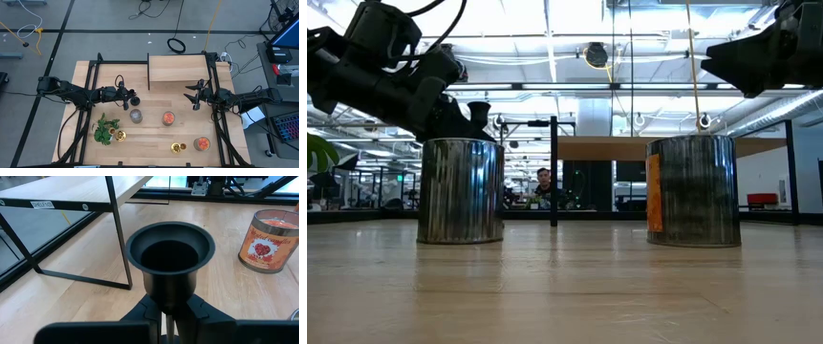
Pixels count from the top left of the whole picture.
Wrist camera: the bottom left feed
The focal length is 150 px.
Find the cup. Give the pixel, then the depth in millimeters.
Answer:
(169,298), 61 millimeters

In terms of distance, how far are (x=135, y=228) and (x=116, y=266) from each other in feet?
0.530

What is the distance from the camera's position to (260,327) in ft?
0.114

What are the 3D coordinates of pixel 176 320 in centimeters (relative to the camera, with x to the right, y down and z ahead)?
(1.5, 3.4, 8.6)

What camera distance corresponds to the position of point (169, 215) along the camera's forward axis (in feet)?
1.573

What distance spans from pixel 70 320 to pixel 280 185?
26.19 inches

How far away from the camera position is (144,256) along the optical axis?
0.069m

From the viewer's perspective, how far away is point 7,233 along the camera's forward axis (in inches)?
9.63

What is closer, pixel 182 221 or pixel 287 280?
pixel 287 280

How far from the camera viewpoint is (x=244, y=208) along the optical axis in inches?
19.40

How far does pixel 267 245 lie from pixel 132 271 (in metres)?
0.233

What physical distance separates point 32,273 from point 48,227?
2.534 metres

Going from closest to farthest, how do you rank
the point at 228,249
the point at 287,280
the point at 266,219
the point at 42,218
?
the point at 287,280
the point at 266,219
the point at 228,249
the point at 42,218

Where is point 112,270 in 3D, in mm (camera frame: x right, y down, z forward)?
(-75, 18, 296)

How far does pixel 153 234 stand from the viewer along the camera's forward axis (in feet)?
0.228

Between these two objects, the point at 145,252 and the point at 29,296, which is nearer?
the point at 145,252

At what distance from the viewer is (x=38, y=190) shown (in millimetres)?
221

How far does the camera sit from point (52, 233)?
2204mm
